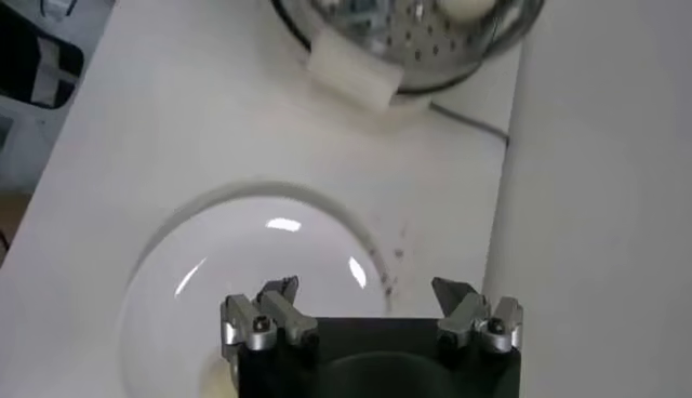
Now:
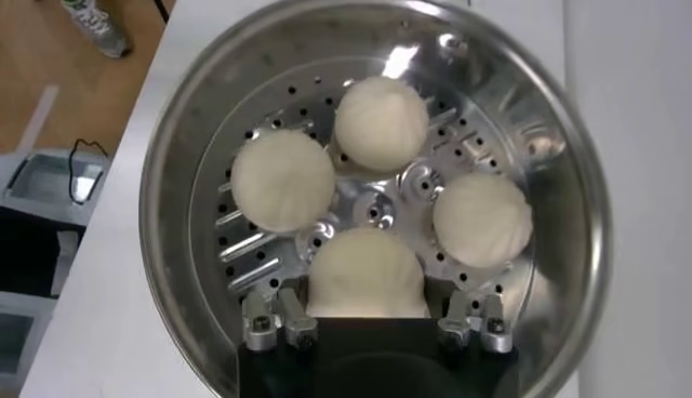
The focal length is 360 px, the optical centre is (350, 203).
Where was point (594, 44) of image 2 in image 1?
out of view
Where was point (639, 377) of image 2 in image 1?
[545, 152]
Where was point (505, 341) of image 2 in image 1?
on the gripper
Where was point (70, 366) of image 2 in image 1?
[120, 74]
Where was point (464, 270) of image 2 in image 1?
[449, 18]
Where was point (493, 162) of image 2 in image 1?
out of view
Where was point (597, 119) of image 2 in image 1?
out of view
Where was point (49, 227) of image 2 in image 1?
[30, 29]
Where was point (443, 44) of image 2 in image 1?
out of view
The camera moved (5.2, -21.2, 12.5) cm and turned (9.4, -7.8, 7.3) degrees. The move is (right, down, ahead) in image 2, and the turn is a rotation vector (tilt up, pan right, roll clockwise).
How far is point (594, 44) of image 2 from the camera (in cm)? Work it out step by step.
Match in image 1: out of view, so can't triangulate
Depth ≈ 52.4 cm
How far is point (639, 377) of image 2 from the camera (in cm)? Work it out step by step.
Match in image 1: (545, 152)
Lens distortion: small
Without the rotation = (545, 152) rotated by (-9.4, 7.8, -7.3) degrees = (605, 180)
Disparity in y = 180 − 377 = -197 px
Pixels from centre = 180 − 203 = -23 px
Depth = (focal length × move down − pixels from centre × move ahead) / disparity = (360 × (-21.2) − (-23) × 12.5) / (-197) = (-7632 − (-287.5)) / (-197) = -7344.5 / (-197) = 37.3 cm
